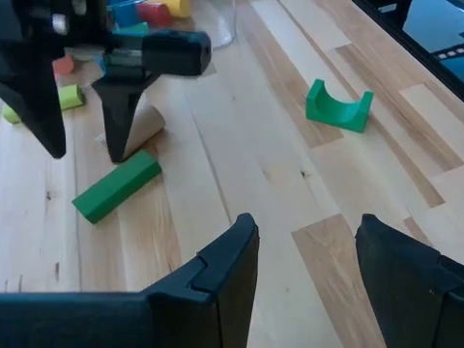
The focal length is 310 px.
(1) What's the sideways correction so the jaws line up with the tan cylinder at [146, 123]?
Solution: 0.137 m to the left
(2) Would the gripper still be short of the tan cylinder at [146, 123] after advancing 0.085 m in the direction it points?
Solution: yes
